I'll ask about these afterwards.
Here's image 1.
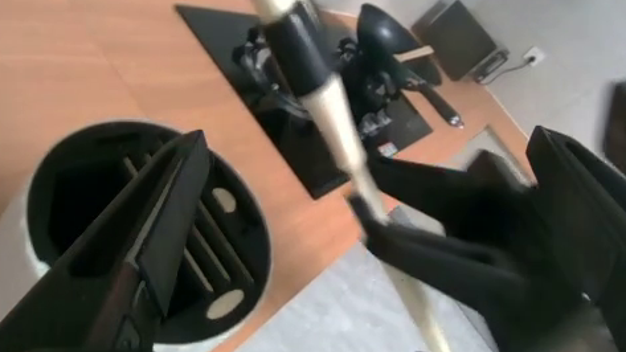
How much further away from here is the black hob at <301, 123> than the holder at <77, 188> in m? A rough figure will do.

0.57 meters

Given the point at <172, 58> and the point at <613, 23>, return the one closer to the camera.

the point at <172, 58>

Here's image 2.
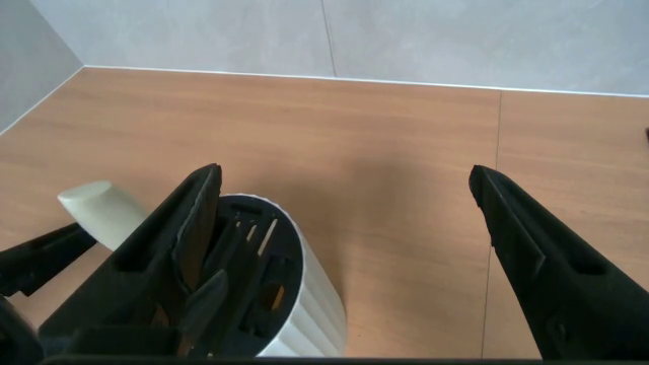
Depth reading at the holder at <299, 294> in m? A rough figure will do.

0.23 meters

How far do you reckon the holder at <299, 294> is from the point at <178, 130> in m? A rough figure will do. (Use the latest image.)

0.59 meters

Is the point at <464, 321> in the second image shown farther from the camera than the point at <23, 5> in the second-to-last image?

no

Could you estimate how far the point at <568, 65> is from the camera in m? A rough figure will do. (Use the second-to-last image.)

1.56 meters

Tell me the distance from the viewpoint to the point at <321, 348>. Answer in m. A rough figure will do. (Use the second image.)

0.30 meters

